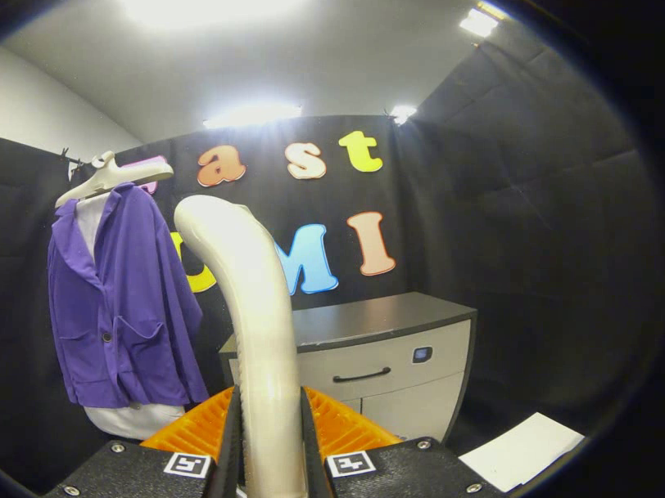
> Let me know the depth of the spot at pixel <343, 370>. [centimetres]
44.4 centimetres
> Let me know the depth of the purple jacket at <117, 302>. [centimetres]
39.3 centimetres
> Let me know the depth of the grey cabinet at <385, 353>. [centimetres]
45.8 centimetres
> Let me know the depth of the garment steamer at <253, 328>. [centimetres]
12.3 centimetres
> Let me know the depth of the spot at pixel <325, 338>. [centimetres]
46.8 centimetres
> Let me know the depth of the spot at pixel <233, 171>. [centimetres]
110.3 centimetres
